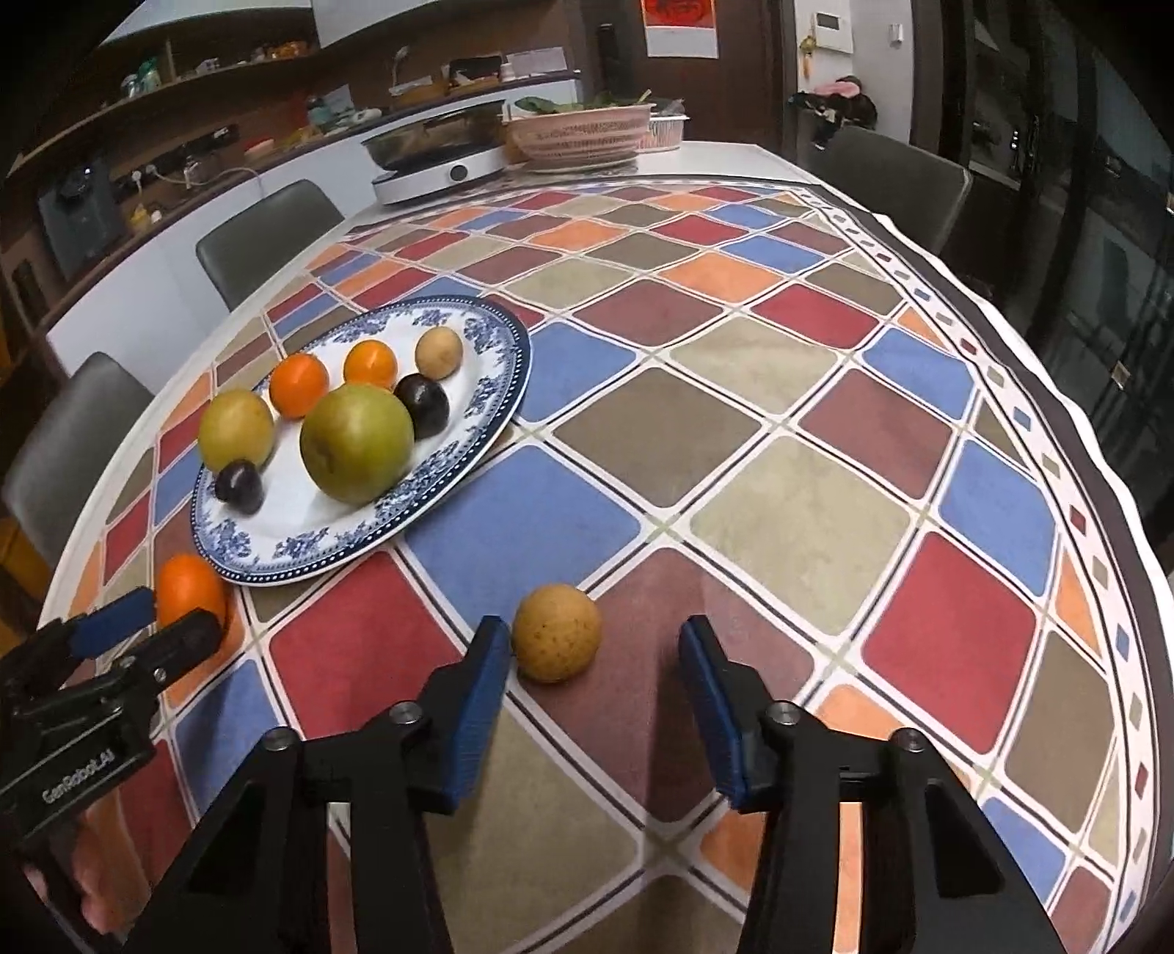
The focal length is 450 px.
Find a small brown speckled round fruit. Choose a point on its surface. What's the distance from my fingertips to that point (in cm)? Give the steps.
Where the fingertips would meet: at (597, 630), depth: about 12.9 cm
Small brown speckled round fruit: at (556, 621), depth: about 11.7 cm
Forward = object depth - fingertip depth = 11.7 - 12.9 = -1.2 cm
Right of the fingertips: about -1.1 cm
Down from the fingertips: about -0.6 cm
Total distance = sqrt(forward^2 + right^2 + down^2) = sqrt((-1.2)^2 + (-1.1)^2 + (-0.6)^2) = 1.7 cm
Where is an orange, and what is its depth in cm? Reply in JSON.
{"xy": [368, 362], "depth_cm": 20.8}
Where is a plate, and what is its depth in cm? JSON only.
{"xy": [299, 534], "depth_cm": 16.5}
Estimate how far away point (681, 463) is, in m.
0.175
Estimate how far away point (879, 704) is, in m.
0.110
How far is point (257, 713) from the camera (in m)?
0.124
